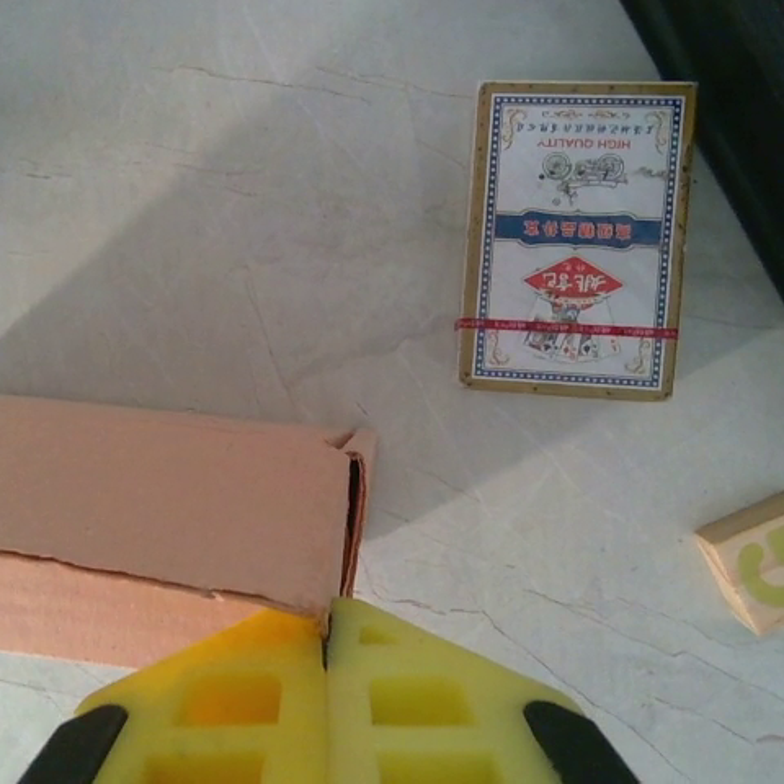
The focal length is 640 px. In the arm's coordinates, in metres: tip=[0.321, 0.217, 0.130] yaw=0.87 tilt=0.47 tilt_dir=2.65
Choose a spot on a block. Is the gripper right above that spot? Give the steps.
Block: pixel (771, 554)
Spot straight below the gripper: (359, 502)
Offset right in the picture ≈ 0.117 m
Offset up in the picture ≈ -0.011 m
Picture right, in the arm's axes = (cos(yaw), sin(yaw)) = (cos(0.87), sin(0.87)) = (0.645, 0.764)
Picture up, in the arm's axes = (-sin(yaw), cos(yaw)) = (-0.764, 0.645)
Move = offset right * picture right + offset up * picture up = 0.117 * (0.645, 0.764) + (-0.011) * (-0.764, 0.645) = (0.084, 0.082) m
New position = tip + move = (0.321, 0.217) + (0.084, 0.082) = (0.405, 0.299) m
Length of the move = sqrt(0.084^2 + 0.082^2) = 0.117 m
Lined up (within 0.02 m)? 0.117 >= 0.02, so no
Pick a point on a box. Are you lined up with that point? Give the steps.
Box: pixel (583, 164)
Spot straight below the gripper: (359, 502)
Offset right in the picture ≈ 0.064 m
Offset up in the picture ≈ 0.099 m
Picture right, in the arm's axes = (cos(yaw), sin(yaw)) = (cos(0.87), sin(0.87)) = (0.645, 0.764)
Picture up, in the arm's axes = (-sin(yaw), cos(yaw)) = (-0.764, 0.645)
Move = offset right * picture right + offset up * picture up = 0.064 * (0.645, 0.764) + 0.099 * (-0.764, 0.645) = (-0.034, 0.113) m
New position = tip + move = (0.321, 0.217) + (-0.034, 0.113) = (0.287, 0.330) m
Length of the move = sqrt((-0.034)^2 + 0.113^2) = 0.118 m
Lined up (within 0.02 m)? 0.118 >= 0.02, so no
